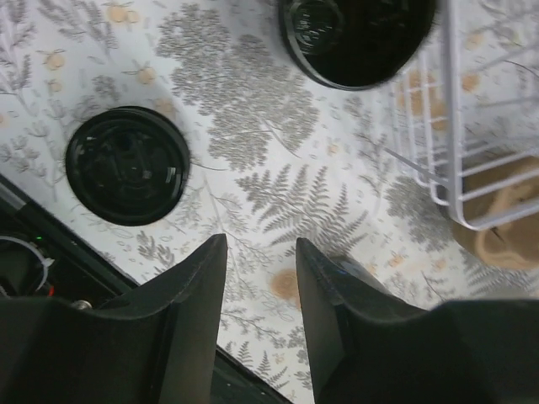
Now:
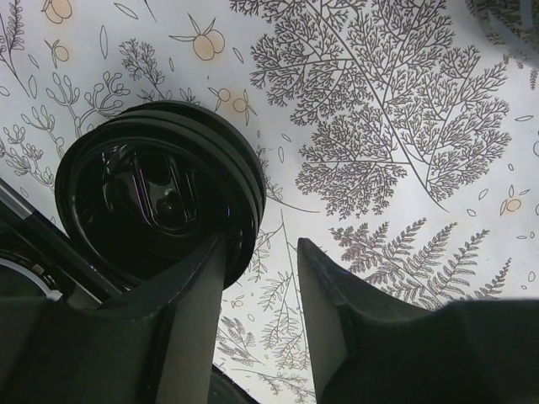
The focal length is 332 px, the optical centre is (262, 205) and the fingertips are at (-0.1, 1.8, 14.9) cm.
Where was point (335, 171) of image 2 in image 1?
[230, 141]
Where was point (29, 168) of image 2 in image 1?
[28, 166]
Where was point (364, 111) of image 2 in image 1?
[238, 103]
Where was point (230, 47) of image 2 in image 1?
[158, 75]
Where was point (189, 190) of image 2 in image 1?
[147, 157]
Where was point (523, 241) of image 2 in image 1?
[347, 171]
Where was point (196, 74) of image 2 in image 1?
[140, 92]
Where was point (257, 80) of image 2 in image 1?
[176, 92]
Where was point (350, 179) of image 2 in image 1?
[240, 145]
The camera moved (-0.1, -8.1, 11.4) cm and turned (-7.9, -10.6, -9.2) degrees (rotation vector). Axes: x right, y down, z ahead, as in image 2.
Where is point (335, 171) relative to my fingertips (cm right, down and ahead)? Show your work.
In image 1: (230, 141)
Lens distortion: small
Corrected for the turn = (230, 141) rotated by (7.9, 10.6, 9.2) degrees = (306, 92)
Parallax in y = 92 − 171 = -79 px
Pixels from centre = 92 − 205 = -113 px
Depth = (focal length × move down − pixels from centre × move ahead) ÷ parallax = (332 × (-8.1) − (-113) × 11.4) ÷ (-79) = (-2689.2 − (-1288.2)) ÷ (-79) = -1401 ÷ (-79) = 17.7 cm
Right of the camera = (x − centre x) × depth ÷ focal length = (335 − 262) × 17.7 ÷ 332 = 3.9 cm
Down from the camera = (y − centre y) × depth ÷ focal length = (171 − 205) × 17.7 ÷ 332 = -1.8 cm
From the fingertips = (right, down, depth) − fingertips = (3.9, -1.8, 17.7) − (-0.1, 1.8, 14.9) = (4.0, -3.6, 2.8) cm
Between the fingers? no
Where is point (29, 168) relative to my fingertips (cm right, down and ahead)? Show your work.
In image 1: (28, 166)
Lens distortion: small
Corrected for the turn = (28, 166) rotated by (7.9, 10.6, 9.2) degrees = (116, 95)
Parallax in x = 116 − 29 = 87 px
Pixels from centre = 116 − 262 = -146 px
Depth = (focal length × move right − pixels from centre × move ahead) ÷ parallax = (332 × (-0.1) − (-146) × 11.4) ÷ 87 = (-33.2 − (-1664.4)) ÷ 87 = 1631.2 ÷ 87 = 18.7 cm
Right of the camera ≈ -13.3 cm
Down from the camera ≈ -2.1 cm
From the fingertips = (right, down, depth) − fingertips = (-13.3, -2.1, 18.7) − (-0.1, 1.8, 14.9) = (-13.2, -3.9, 3.8) cm
Between the fingers? no
